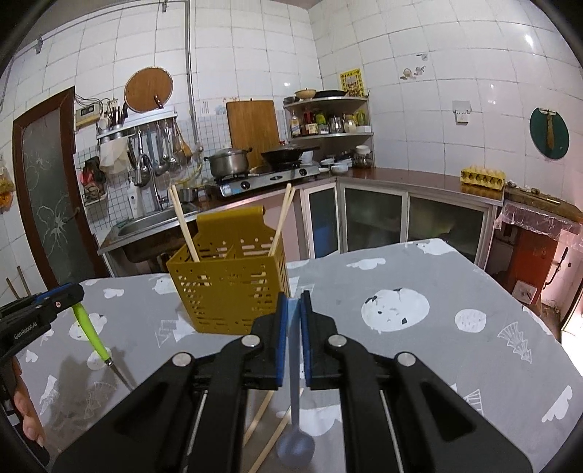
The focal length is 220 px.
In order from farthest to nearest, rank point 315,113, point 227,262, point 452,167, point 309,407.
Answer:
point 315,113
point 452,167
point 227,262
point 309,407

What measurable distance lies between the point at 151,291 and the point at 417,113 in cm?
189.9

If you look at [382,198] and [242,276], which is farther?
[382,198]

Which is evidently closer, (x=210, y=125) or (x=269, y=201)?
(x=269, y=201)

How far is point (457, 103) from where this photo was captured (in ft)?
3.390

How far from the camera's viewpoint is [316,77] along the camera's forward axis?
73.32 inches

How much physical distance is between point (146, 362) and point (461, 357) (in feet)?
1.441

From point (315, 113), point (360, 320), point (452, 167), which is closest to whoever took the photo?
point (360, 320)

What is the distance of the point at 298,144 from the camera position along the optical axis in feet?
6.302

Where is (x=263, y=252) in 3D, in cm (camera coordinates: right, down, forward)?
(-4.2, 2.0, 33.3)

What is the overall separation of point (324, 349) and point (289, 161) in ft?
5.045

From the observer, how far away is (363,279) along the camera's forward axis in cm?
38.9

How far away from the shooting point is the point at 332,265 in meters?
0.441

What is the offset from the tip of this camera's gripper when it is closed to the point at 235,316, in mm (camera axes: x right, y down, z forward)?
(-79, 70, 163)

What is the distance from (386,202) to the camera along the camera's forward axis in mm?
1286

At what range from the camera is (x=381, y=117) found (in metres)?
1.600

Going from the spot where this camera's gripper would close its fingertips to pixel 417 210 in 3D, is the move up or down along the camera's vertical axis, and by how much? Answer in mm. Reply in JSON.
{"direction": "up", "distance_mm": 200}

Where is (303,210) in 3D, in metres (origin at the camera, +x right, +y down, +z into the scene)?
(0.070, -0.183, 1.436)

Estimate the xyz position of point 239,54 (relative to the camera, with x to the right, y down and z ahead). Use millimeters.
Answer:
(-443, -1550, 1375)

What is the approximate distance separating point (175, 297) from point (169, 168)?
122.8 centimetres

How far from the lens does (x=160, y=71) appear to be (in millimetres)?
1063

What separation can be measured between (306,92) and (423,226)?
4.494ft

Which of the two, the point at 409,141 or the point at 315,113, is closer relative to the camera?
the point at 409,141

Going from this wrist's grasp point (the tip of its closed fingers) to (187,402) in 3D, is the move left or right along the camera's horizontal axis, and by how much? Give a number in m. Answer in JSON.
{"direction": "left", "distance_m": 0.032}

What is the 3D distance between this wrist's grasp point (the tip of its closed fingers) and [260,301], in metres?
0.161

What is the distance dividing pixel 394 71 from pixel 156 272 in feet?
8.038

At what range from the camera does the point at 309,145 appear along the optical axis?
196.8 cm
